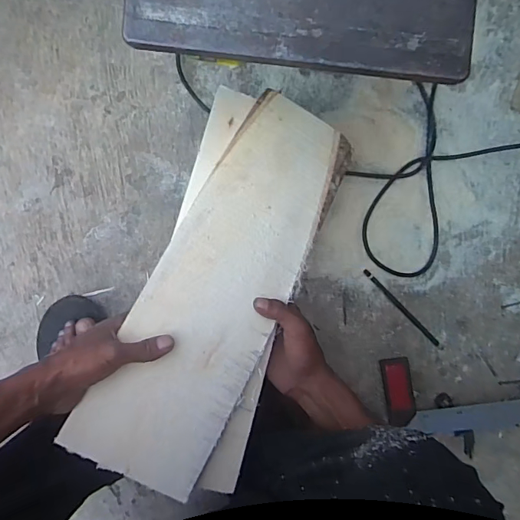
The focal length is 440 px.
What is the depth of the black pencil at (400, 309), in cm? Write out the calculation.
Edge pixels: (363, 270), (439, 345)
Real size parallel to the image plane ≈ 16.4 cm
Size in pixels = √((439 - 363)² + (345 - 270)²) = 107 px
Depth = focal length × real size / size in pixels = 440 × 16.4 / 107 = 67.4 cm
